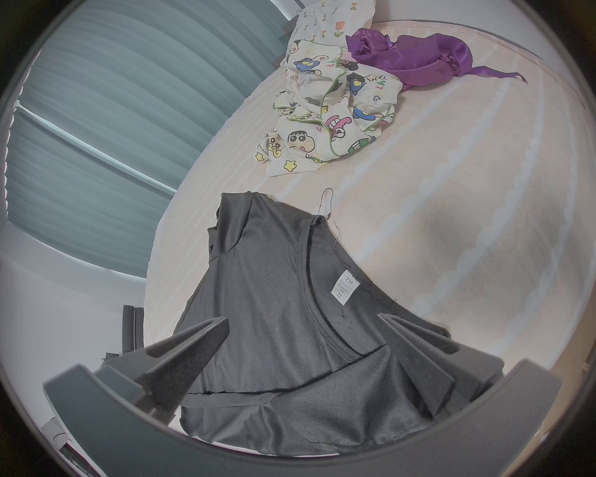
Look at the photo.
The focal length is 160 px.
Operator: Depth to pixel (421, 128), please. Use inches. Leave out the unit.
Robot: 6.0
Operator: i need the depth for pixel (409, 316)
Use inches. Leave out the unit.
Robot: 4.5
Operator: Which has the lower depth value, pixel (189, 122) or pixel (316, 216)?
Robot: pixel (316, 216)
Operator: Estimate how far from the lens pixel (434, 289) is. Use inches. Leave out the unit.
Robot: 4.3
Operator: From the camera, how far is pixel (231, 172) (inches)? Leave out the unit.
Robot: 16.6
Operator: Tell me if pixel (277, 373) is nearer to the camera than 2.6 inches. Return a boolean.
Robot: False
